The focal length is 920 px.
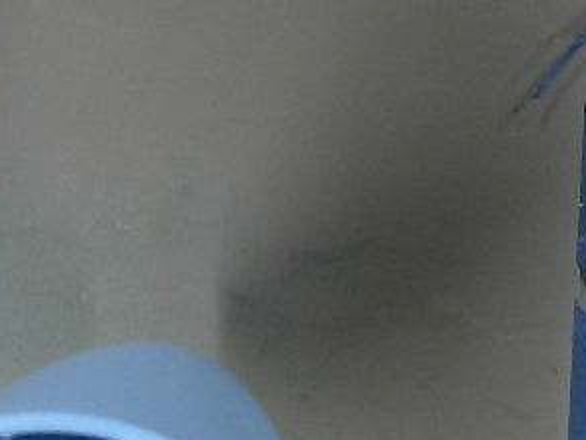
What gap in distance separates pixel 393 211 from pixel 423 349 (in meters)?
0.043

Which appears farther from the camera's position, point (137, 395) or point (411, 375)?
point (411, 375)

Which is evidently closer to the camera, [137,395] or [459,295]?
[137,395]

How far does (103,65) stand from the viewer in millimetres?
278

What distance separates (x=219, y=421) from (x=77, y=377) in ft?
0.093

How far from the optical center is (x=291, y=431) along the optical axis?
285 millimetres

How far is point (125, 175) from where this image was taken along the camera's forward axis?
280mm

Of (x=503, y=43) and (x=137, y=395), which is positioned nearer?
(x=137, y=395)

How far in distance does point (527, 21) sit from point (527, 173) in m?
0.044

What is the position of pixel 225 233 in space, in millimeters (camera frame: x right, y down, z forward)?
(-21, 4, 281)

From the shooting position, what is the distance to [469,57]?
0.909 feet

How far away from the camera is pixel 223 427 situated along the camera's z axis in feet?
0.537

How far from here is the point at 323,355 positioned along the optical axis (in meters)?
0.283

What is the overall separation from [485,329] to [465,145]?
2.20 inches

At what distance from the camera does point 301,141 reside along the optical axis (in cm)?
27.9

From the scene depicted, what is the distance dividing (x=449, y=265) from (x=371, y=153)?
4.1 cm

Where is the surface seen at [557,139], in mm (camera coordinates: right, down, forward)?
(78, -24, 279)

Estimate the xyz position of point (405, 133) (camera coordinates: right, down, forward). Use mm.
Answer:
(33, -26, 279)

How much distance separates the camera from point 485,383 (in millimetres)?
284

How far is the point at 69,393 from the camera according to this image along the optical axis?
0.147m

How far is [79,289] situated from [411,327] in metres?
0.103
